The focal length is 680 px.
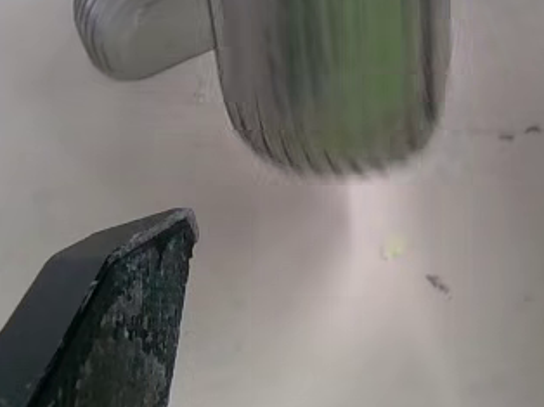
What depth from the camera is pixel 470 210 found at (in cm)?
17.5

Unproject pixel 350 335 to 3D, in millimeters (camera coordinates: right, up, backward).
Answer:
(19, -31, -163)

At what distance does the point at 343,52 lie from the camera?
115 millimetres

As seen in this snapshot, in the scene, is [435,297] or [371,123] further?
[435,297]

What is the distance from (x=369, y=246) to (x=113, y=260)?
10.8 centimetres

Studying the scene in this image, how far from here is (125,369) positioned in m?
0.078

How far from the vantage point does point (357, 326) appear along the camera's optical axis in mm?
164

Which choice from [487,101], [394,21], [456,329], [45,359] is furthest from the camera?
[487,101]

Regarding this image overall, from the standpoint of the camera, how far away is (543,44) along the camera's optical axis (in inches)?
8.12

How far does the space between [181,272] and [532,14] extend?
0.170 metres

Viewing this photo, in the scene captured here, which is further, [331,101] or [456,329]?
[456,329]

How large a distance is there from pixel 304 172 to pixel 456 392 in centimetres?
6.1

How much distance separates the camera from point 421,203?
181mm

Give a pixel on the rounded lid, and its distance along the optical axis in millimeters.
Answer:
(139,2), 234 millimeters

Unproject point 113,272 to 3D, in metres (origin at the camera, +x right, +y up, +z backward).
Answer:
(-0.017, -0.007, -0.076)

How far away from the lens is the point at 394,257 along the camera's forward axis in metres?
0.173

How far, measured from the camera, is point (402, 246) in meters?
0.174

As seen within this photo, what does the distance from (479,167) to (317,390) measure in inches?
2.95
